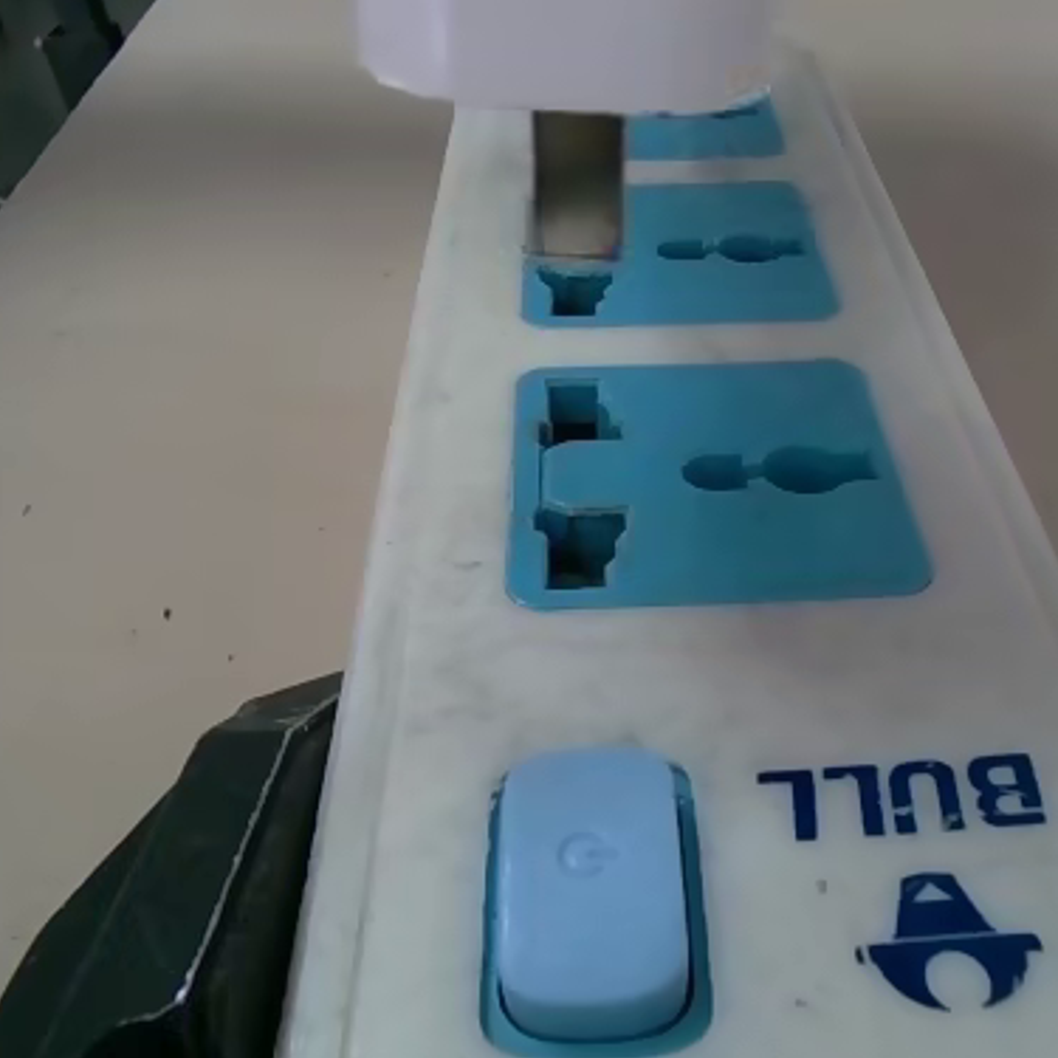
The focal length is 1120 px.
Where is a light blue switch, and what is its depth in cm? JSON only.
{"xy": [585, 890], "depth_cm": 6.5}
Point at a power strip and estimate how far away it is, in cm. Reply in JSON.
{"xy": [706, 633], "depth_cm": 7.7}
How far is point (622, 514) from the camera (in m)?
0.087
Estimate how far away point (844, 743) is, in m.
0.071
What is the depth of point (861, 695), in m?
0.073
